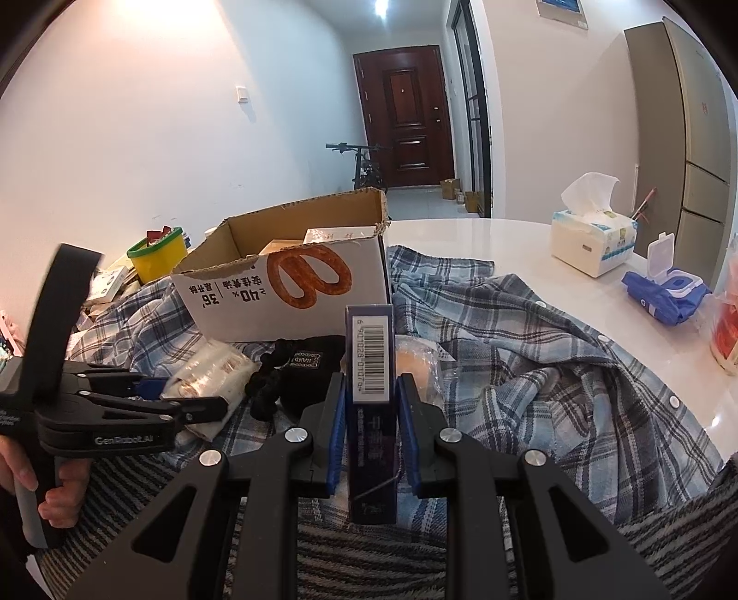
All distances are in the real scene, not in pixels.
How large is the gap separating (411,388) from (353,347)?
2.7 centimetres

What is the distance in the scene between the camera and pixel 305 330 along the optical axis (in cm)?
25.1

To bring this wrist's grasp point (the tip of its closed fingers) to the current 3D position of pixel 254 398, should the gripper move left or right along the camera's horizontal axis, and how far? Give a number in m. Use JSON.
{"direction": "left", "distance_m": 0.083}

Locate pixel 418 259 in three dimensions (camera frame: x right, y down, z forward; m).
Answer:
(0.066, -0.064, 0.362)

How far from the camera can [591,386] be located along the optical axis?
5.32 inches

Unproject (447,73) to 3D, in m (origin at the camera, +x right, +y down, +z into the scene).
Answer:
(1.023, -3.026, 2.608)

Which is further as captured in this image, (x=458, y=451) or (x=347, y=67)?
(x=347, y=67)

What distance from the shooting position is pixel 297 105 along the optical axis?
158.1cm

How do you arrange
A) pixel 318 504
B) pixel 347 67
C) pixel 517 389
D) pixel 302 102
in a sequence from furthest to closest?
pixel 347 67 > pixel 302 102 > pixel 517 389 > pixel 318 504

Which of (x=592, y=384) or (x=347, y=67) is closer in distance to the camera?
(x=592, y=384)

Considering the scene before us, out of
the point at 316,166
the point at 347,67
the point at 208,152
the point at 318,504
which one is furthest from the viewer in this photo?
the point at 347,67

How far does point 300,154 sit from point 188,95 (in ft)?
3.46

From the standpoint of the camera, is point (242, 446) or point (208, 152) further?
point (208, 152)

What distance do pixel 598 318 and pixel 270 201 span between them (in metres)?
1.53

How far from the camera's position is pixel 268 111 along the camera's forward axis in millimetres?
1267

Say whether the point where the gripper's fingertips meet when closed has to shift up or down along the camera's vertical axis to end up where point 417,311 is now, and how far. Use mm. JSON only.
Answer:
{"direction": "up", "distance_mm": 34}

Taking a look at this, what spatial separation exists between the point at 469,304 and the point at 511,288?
0.05 metres

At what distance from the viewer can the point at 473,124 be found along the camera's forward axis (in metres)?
2.25

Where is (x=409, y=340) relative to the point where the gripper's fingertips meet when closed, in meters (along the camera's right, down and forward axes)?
(0.026, -0.016, 0.053)

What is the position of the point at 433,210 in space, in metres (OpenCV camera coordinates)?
(0.711, -1.049, 2.875)

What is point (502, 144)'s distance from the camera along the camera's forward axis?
1186mm

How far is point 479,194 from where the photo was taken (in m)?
2.48

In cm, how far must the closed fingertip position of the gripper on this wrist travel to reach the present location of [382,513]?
5.9

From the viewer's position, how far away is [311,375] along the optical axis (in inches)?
7.07

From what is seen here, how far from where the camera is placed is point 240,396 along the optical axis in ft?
0.66

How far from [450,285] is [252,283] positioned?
0.20 metres

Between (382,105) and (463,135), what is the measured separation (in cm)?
133.4
